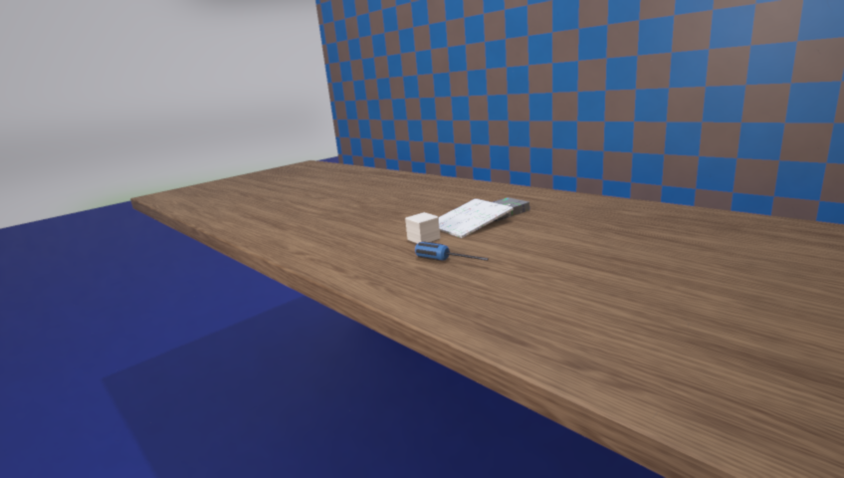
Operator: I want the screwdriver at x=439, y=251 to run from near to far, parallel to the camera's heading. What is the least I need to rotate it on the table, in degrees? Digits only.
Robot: 54
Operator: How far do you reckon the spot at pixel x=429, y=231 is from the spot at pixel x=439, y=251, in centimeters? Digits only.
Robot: 8.6
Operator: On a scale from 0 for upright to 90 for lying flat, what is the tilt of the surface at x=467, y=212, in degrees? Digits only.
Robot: 81
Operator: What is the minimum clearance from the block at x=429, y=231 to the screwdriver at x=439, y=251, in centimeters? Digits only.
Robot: 3.8
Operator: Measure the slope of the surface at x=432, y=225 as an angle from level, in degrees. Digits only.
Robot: 90
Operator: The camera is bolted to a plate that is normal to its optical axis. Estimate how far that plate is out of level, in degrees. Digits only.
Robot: 71
